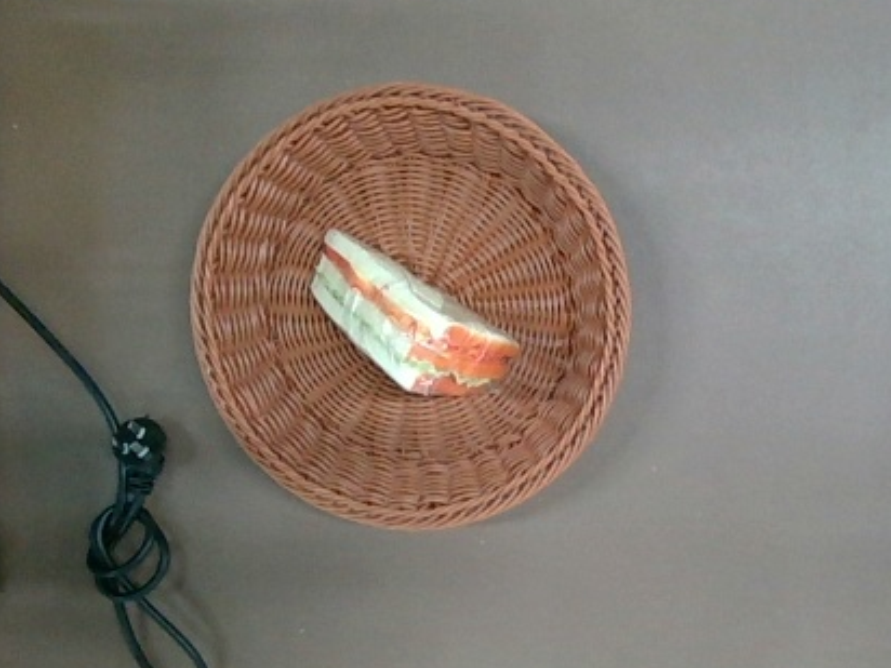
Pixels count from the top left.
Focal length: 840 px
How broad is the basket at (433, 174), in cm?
I'd estimate 29.1 cm.
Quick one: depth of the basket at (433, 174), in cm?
It's 58.0 cm away.
